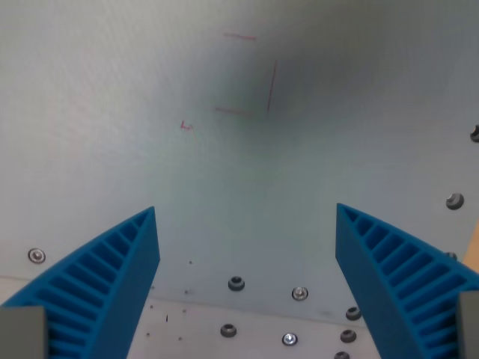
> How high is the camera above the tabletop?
425 mm
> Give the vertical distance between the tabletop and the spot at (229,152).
0 mm
